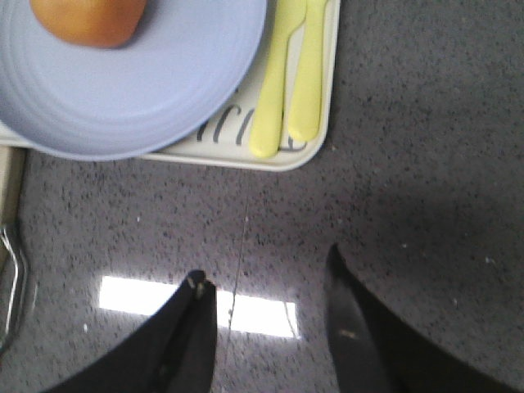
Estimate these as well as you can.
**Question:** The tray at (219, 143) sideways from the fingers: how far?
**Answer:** 3.3 cm left

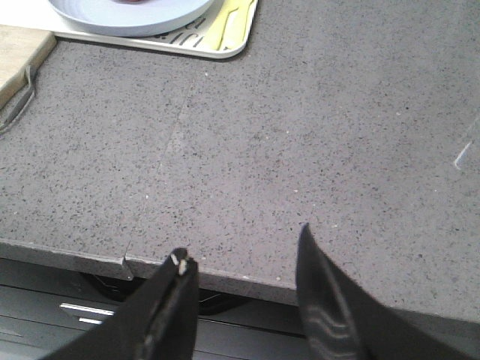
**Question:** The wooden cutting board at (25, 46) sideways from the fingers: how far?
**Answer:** 24.3 cm left

